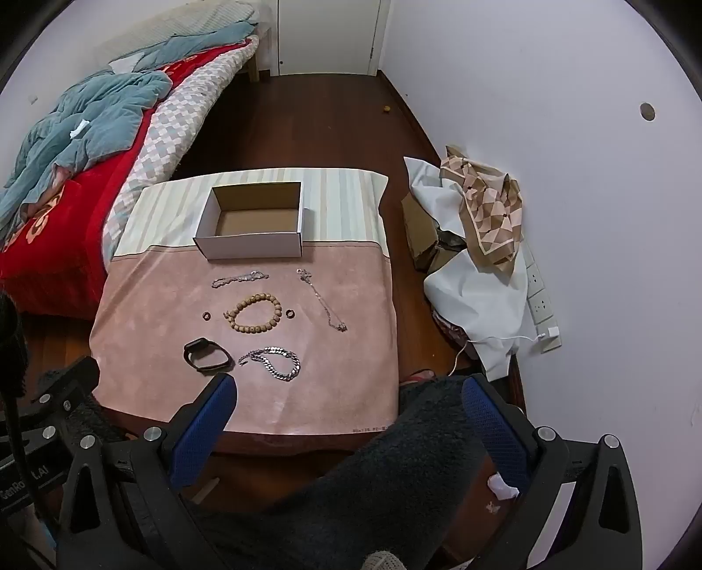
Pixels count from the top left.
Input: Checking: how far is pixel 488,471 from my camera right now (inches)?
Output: It's roughly 30 in from the lens.
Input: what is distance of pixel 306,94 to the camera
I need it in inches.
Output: Somewhere near 62 in.
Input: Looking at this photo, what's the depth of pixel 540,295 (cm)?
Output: Around 69 cm.
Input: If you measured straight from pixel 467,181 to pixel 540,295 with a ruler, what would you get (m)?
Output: It's about 0.49 m.
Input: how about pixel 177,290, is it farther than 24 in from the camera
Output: No.
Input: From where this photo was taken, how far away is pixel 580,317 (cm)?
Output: 53 cm, roughly.
